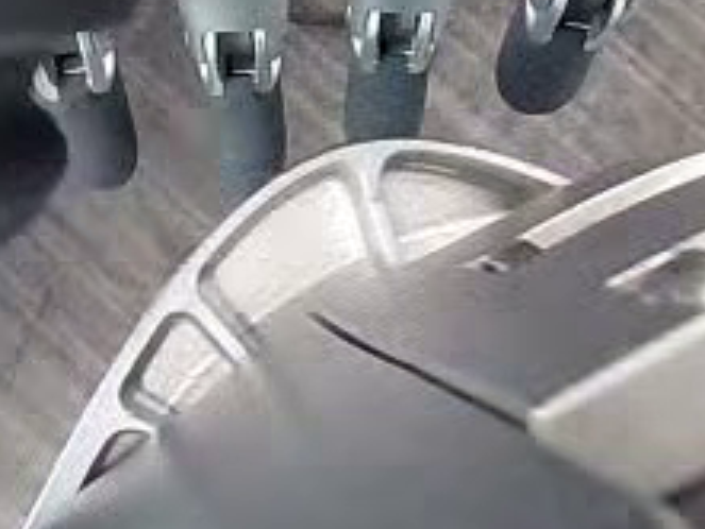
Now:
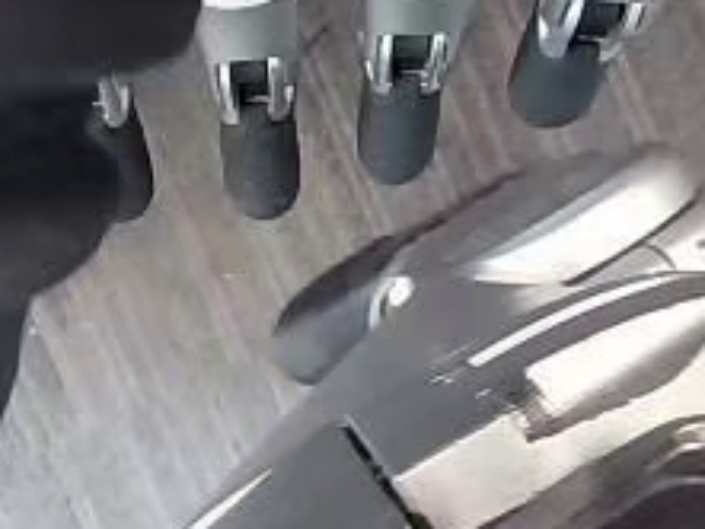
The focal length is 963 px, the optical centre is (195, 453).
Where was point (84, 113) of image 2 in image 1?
on the gripper
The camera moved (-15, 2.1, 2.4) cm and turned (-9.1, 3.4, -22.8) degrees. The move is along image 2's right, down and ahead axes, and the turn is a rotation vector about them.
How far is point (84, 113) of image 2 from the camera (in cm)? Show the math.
In image 1: it moves with the camera, so can't triangulate
Depth by eye ≈ 6.6 cm
